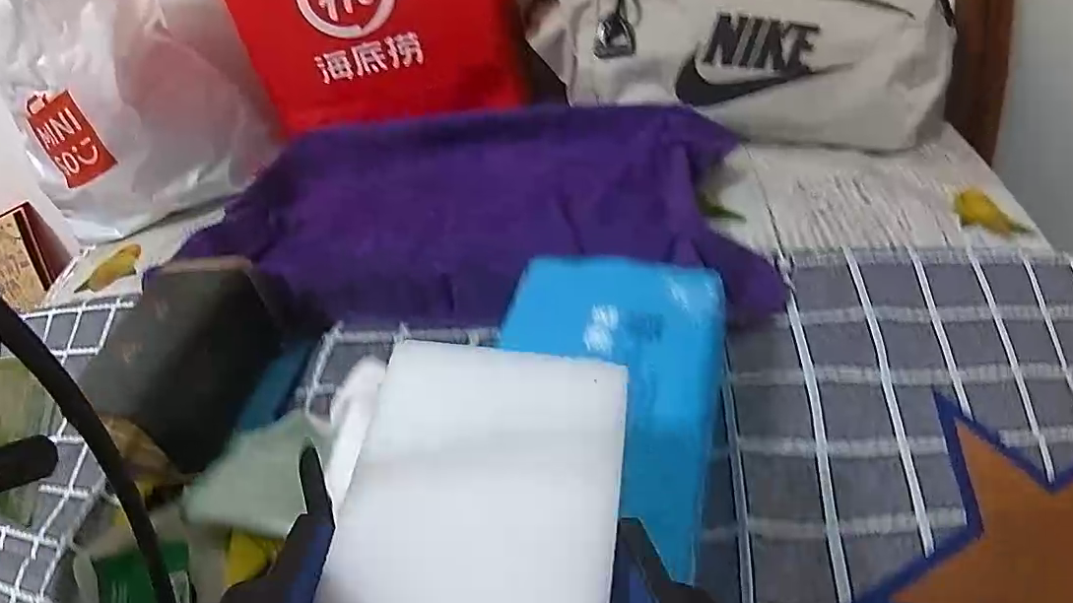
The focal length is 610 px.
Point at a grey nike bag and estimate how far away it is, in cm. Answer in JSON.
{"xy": [792, 32], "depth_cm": 34.1}
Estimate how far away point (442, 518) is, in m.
0.106
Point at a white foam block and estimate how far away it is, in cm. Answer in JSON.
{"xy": [464, 588], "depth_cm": 9.9}
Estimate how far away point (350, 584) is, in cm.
9.9
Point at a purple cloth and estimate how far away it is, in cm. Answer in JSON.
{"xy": [420, 219], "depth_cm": 41.1}
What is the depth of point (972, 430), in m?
0.210
